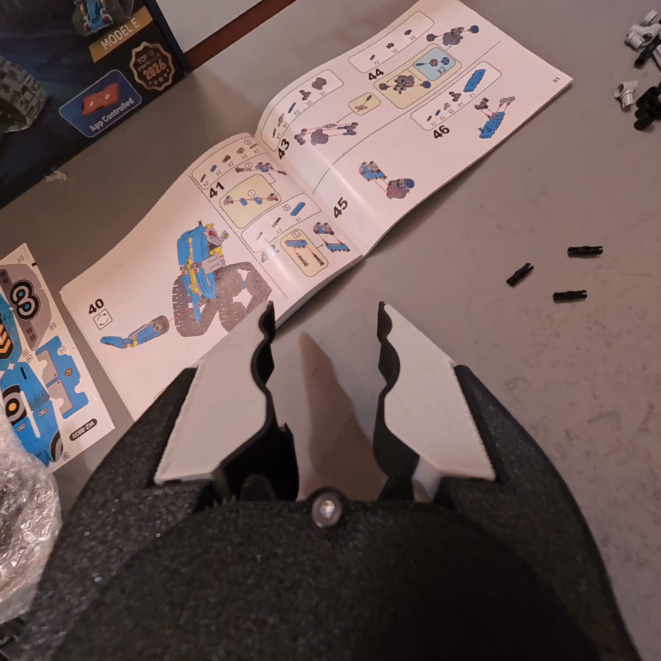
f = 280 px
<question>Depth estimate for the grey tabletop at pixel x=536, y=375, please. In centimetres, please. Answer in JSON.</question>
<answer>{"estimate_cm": 16.1}</answer>
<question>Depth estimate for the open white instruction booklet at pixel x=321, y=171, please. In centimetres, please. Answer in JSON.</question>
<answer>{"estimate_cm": 18.4}</answer>
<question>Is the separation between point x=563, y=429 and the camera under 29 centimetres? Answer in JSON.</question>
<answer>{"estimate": true}</answer>
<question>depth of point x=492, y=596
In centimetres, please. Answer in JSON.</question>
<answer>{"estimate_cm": 4.2}</answer>
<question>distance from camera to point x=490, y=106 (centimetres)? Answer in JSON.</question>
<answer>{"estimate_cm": 18.8}</answer>
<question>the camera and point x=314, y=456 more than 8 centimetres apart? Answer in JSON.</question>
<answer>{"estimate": true}</answer>
